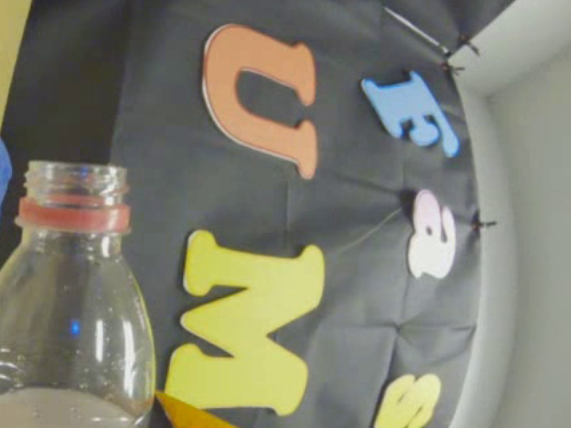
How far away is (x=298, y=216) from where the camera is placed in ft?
2.96

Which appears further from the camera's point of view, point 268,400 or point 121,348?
point 268,400

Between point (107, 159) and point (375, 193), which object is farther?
point (375, 193)

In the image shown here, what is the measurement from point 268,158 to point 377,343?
1.649ft

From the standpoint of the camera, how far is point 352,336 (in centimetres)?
90.3

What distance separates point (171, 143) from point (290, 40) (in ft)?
1.48

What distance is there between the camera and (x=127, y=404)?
4.22 inches

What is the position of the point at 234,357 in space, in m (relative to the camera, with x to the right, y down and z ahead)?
(-0.072, 0.275, 0.730)

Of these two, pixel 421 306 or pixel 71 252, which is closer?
pixel 71 252

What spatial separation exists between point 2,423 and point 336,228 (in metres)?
0.89

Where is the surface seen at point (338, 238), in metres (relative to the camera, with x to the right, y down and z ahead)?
(0.119, 0.055, 0.956)

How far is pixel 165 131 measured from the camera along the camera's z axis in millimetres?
760

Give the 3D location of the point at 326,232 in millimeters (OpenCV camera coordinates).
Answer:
(90, 39, 939)

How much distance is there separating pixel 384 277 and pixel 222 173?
0.47 metres

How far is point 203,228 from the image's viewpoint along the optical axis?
764mm

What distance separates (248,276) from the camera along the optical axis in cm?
79.3

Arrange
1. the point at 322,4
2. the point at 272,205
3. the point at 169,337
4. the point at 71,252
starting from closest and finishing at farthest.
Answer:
the point at 71,252, the point at 169,337, the point at 272,205, the point at 322,4

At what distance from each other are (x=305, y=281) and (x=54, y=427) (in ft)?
2.58

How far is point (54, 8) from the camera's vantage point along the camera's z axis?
24.77 inches

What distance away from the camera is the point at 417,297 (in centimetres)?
107.5

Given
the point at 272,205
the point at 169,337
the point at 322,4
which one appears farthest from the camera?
the point at 322,4

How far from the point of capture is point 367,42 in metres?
1.13

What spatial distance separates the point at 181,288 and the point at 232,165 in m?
0.28
